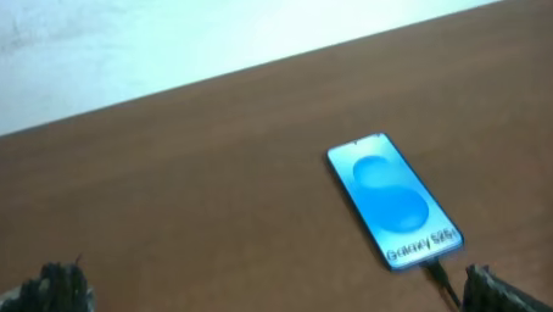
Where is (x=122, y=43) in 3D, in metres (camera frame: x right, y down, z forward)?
(-0.205, -0.150, 0.527)

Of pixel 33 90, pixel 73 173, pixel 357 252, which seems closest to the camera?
pixel 357 252

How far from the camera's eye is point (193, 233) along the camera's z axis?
409mm

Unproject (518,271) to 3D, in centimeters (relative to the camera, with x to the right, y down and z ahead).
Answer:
(20.9, 9.9, 33.6)

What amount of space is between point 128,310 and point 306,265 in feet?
0.544

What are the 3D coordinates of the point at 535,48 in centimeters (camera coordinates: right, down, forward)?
(37.2, -15.5, 55.5)

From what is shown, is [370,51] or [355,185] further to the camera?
[370,51]

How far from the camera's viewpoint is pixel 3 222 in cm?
45.3

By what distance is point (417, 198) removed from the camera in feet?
1.281

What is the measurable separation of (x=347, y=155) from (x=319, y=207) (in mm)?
73

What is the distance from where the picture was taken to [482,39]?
58.7cm

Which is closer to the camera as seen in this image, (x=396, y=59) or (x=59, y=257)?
(x=59, y=257)

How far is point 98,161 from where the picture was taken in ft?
1.657

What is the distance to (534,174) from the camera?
40.4 cm

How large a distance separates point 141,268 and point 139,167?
0.470 feet

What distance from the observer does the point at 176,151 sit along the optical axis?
1.638ft

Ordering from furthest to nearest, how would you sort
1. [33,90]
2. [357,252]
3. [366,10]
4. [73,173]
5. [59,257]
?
[366,10], [33,90], [73,173], [59,257], [357,252]

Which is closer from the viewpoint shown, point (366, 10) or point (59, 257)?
point (59, 257)

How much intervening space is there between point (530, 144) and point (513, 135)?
0.020m

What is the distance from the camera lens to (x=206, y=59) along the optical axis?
0.577 m

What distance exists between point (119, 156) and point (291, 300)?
0.967 feet

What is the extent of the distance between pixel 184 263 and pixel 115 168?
0.177m

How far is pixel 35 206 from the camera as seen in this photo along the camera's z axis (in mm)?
464
